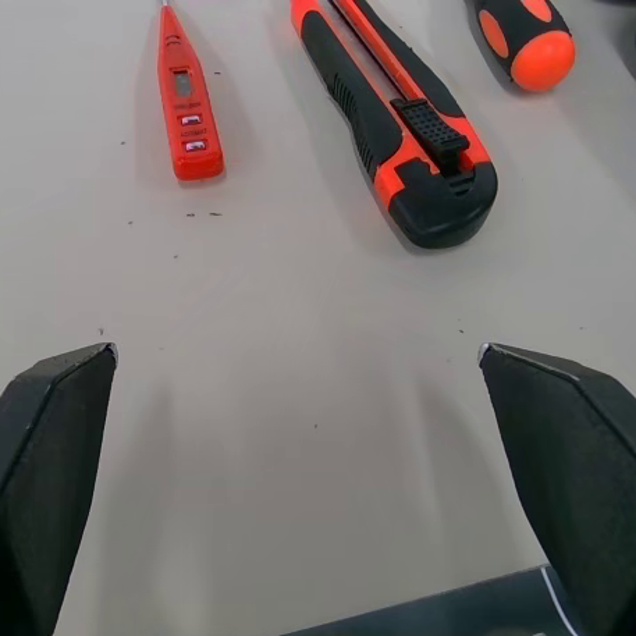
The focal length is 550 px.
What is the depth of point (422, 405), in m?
0.15
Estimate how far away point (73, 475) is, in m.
0.08
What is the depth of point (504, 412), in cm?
9.5
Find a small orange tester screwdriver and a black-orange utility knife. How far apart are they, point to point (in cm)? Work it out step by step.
Small orange tester screwdriver: at (192, 132), depth ≈ 19.0 cm
Black-orange utility knife: at (425, 156), depth ≈ 17.6 cm
Offset in the image plane ≈ 7.7 cm
Depth offset = 19.0 − 17.6 = 1.4 cm
Distance = √(offset in the image plane² + depth offset²) = √(7.7² + 1.4²) = 7.8 cm
